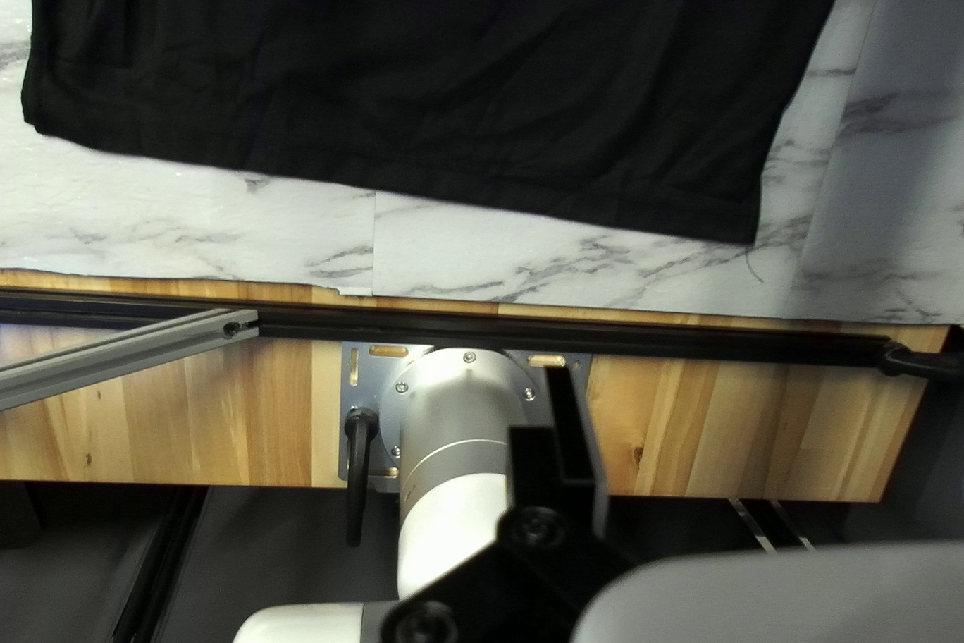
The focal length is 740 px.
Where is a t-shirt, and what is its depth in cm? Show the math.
Location: (579, 108)
Edge pixels: (25, 119), (779, 119)
Apparent size = 779 - 25 = 754 px
Actual size ≈ 47.2 cm
Distance = focal length × actual size / apparent size = 740 × 47.2 / 754 = 46.3 cm
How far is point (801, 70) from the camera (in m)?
0.47
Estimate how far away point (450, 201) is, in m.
0.49
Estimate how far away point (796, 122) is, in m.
0.49
